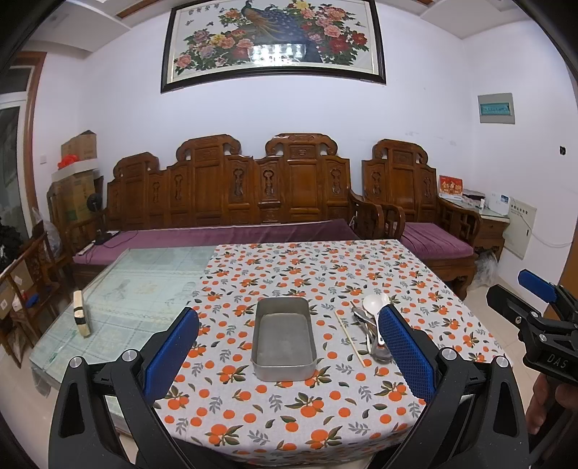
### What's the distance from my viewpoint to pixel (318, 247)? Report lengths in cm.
93.3 centimetres

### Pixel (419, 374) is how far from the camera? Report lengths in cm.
6.6 centimetres

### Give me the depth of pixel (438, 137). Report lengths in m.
1.438 metres

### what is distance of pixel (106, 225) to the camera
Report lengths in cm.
153.9 centimetres

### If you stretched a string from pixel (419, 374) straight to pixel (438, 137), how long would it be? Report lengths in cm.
210.2 centimetres

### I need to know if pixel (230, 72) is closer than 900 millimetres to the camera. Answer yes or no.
no

